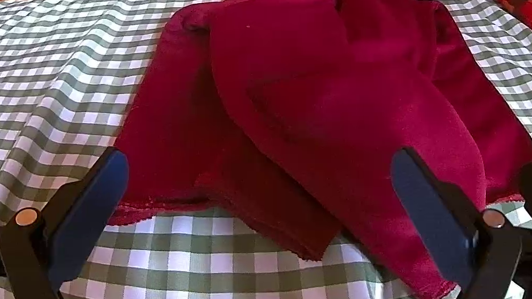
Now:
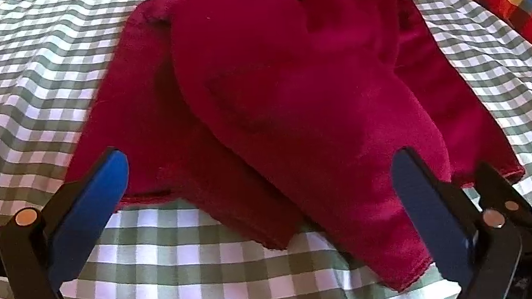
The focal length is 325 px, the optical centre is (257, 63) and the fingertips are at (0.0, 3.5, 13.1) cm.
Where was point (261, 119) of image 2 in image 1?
[300, 129]
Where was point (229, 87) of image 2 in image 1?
[268, 96]
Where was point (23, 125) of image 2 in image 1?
[57, 127]
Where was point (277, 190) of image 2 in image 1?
[314, 200]
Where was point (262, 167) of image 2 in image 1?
[300, 177]
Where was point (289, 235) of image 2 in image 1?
[325, 246]
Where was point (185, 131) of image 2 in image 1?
[223, 139]
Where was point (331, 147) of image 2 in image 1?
[368, 158]
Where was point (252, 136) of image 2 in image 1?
[291, 145]
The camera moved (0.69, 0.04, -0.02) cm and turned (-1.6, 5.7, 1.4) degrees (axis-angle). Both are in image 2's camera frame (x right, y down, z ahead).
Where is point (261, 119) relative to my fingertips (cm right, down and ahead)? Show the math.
Match in image 1: (300, 129)
Lens distortion: small
With the camera's turn undone = (300, 129) rotated by (1.6, -5.7, -1.4) degrees = (269, 118)
Shift in x = 269 - 261 = 8 px, too small to triangulate
Depth ~ 21.4 cm
Right of the camera = (x - centre x) * depth / focal length = (261 - 257) * 21.4 / 325 = 0.3 cm
Down from the camera = (y - centre y) * depth / focal length = (119 - 63) * 21.4 / 325 = 3.7 cm
Offset = (right, down, depth) - fingertips = (0.3, 3.7, 21.4) - (0.0, 3.5, 13.1) = (0.3, 0.2, 8.3) cm
Between the fingers? no
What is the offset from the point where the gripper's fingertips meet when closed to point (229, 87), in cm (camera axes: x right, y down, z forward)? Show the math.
Match in image 1: (268, 96)
Lens distortion: small
With the camera's turn undone = (268, 96) rotated by (1.6, -5.7, -1.4) degrees = (236, 87)
Shift in x = 236 - 229 = 7 px, too small to triangulate
Depth ~ 23.5 cm
Right of the camera = (x - centre x) * depth / focal length = (229 - 257) * 23.5 / 325 = -2.0 cm
Down from the camera = (y - centre y) * depth / focal length = (87 - 63) * 23.5 / 325 = 1.7 cm
Offset = (right, down, depth) - fingertips = (-2.0, 1.7, 23.5) - (0.0, 3.5, 13.1) = (-2.0, -1.8, 10.4) cm
Between the fingers? no
